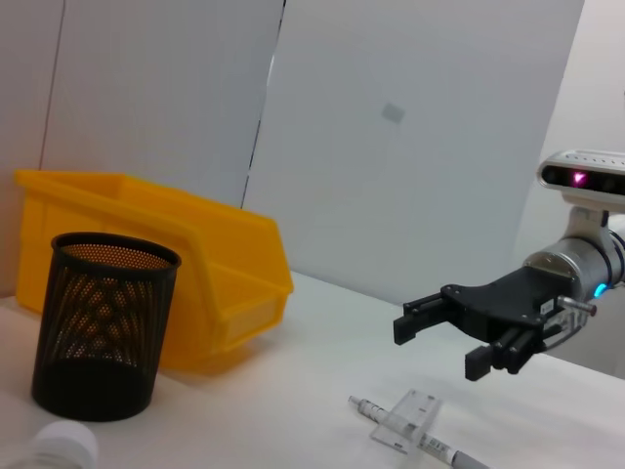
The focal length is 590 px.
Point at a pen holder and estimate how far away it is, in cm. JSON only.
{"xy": [99, 337], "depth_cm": 37.4}
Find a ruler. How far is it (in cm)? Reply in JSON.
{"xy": [409, 423], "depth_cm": 46.0}
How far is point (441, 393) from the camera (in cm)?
56.4
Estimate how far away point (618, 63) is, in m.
2.15
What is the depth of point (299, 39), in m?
0.88
